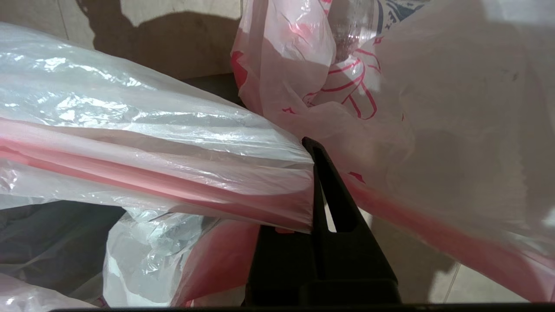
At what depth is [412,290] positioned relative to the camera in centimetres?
39.6
